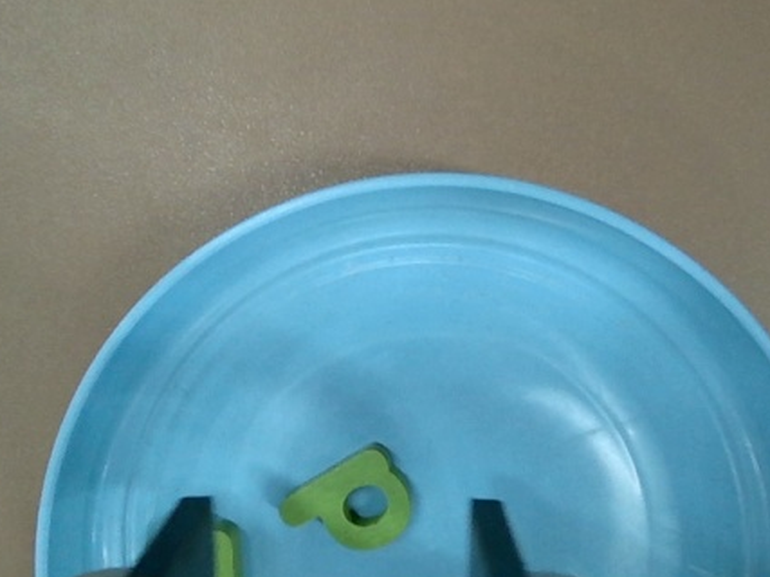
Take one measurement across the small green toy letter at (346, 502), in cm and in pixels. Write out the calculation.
True size ≈ 2.4 cm
Endpoints: (328, 471), (373, 547)
Size in the image = sqrt((373 - 328)^2 + (547 - 471)^2) = 88 px
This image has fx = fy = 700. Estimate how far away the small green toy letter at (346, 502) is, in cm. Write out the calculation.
Distance = focal length * true size / size in the image = 700 * 2.4 / 88 = 19.1 cm
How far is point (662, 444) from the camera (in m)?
0.187
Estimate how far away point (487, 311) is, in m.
0.187
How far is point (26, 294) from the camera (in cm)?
19.8
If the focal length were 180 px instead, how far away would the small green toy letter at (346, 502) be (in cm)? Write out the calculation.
Distance = focal length * true size / size in the image = 180 * 2.4 / 88 = 4.9 cm
